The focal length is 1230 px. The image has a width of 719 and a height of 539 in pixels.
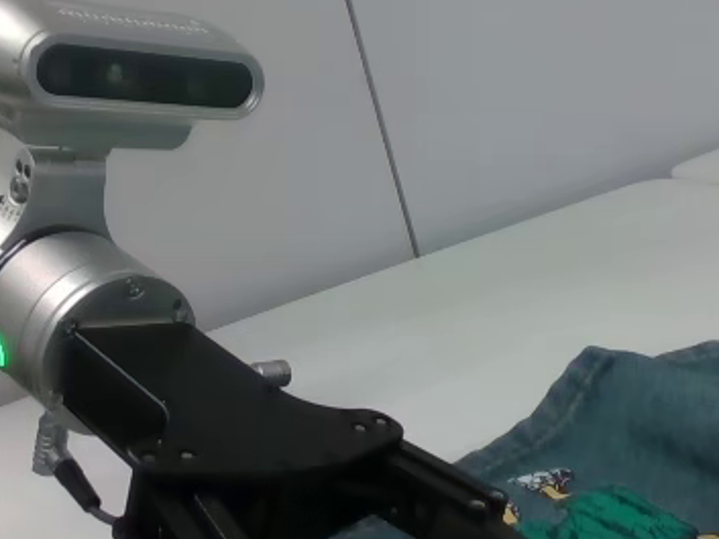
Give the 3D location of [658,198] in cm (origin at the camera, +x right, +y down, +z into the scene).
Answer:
(21.3, -5.1, 87.6)

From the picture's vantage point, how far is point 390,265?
0.919 m

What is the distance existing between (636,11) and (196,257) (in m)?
0.378

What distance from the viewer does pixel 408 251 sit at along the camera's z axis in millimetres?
914

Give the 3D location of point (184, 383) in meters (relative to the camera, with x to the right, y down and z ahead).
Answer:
(-0.052, 0.034, 0.367)

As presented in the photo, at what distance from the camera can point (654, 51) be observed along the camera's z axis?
0.938 metres

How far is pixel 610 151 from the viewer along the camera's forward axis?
0.944 meters

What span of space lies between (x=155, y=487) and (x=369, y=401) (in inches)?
13.27

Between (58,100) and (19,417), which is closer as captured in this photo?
(58,100)

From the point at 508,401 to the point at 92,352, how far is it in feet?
0.889

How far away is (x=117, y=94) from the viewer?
0.404 meters

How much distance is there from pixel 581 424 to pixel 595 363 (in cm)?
3.0

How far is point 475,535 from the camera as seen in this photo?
0.337 metres

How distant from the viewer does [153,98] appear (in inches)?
16.38

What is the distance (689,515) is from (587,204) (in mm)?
490

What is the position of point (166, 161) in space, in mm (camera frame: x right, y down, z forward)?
(-134, -75, 853)

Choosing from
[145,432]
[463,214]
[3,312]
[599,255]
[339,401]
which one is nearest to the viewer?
[145,432]

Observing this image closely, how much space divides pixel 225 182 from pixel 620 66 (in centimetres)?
31.3

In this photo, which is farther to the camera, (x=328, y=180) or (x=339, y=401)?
(x=328, y=180)

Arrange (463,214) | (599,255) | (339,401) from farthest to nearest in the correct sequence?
(463,214) > (599,255) > (339,401)

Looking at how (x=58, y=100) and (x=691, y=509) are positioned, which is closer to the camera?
(x=58, y=100)

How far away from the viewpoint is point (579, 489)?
48.2cm

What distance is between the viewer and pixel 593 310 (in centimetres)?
69.1
